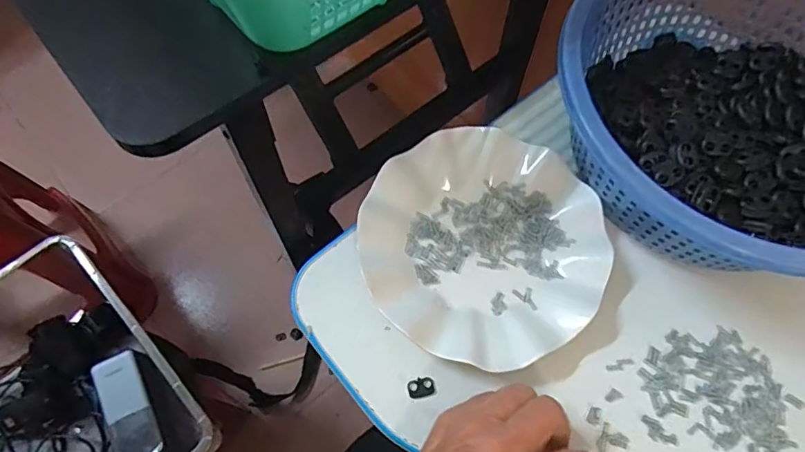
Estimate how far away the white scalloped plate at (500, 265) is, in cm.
39.5
